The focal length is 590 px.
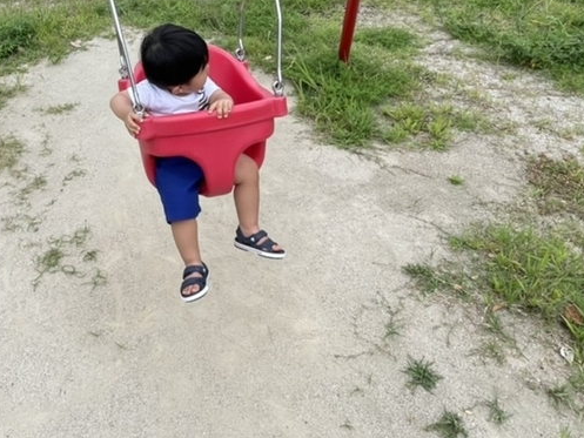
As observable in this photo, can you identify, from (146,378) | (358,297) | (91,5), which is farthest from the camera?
(91,5)

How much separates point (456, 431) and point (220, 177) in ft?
3.15

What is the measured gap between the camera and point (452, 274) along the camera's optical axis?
2389mm

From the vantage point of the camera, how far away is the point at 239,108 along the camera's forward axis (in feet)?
5.60

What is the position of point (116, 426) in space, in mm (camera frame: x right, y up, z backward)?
(-523, -588, -1785)

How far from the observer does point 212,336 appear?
207cm

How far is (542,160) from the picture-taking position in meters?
3.03

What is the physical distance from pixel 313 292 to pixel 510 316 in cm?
65

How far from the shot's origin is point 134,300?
2.17 m

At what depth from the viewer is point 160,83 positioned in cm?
176

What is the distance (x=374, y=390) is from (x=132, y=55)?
286 cm

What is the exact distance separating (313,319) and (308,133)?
4.07 feet

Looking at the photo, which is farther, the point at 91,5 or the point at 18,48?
the point at 91,5

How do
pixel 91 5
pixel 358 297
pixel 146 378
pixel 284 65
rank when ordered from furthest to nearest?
1. pixel 91 5
2. pixel 284 65
3. pixel 358 297
4. pixel 146 378

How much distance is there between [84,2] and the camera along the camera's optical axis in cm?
457

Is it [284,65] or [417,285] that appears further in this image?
[284,65]

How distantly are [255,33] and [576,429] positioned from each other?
2.99 meters

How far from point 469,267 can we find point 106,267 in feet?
4.52

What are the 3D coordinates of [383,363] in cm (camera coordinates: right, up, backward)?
(26, -43, -205)

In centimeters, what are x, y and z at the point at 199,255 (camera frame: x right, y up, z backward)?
(-33, -12, -207)

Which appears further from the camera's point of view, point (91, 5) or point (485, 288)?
point (91, 5)

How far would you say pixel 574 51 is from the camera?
393 centimetres

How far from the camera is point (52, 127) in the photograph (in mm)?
3051
